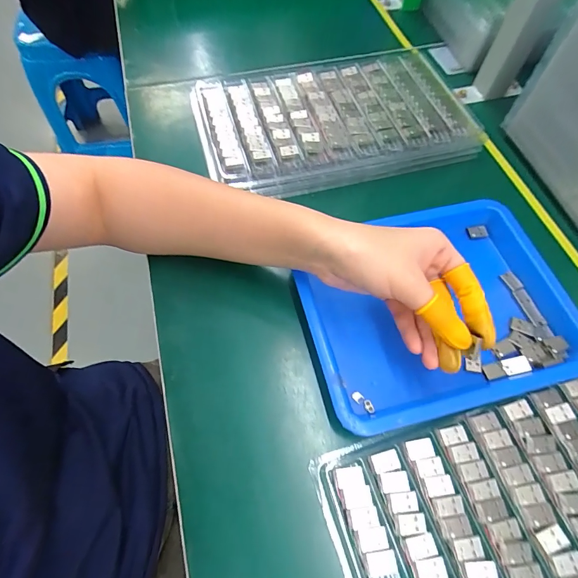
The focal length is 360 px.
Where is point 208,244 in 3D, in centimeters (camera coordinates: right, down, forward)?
(-6.6, -3.7, 29.4)

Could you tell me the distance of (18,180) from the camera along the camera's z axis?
236 mm

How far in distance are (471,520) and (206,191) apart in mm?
299

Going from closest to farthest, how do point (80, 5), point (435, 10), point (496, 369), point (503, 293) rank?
point (496, 369) → point (503, 293) → point (435, 10) → point (80, 5)

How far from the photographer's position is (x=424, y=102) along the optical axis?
1.337ft

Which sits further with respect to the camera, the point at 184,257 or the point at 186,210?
the point at 184,257

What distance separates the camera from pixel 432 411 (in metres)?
0.251

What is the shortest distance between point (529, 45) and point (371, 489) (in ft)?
1.606

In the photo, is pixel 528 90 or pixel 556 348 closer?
pixel 556 348

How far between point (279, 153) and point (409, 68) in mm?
213

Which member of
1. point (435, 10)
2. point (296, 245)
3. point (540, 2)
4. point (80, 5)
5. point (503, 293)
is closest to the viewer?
point (296, 245)

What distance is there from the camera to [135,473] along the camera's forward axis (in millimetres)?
356

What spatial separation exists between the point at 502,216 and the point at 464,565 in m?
0.287

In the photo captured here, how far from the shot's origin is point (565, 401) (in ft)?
0.898

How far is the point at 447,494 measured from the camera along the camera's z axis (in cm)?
24.2

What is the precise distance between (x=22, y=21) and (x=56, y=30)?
320mm

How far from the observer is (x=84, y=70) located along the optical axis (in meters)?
1.103

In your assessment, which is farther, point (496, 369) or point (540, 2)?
point (540, 2)

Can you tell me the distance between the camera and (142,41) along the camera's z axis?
0.642 m

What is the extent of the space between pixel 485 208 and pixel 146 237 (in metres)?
0.312

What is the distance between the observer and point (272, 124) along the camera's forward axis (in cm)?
38.5

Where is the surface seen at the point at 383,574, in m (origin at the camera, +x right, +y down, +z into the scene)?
(0.059, 0.179, 0.221)

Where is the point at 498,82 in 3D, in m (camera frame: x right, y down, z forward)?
(0.254, -0.251, 0.438)
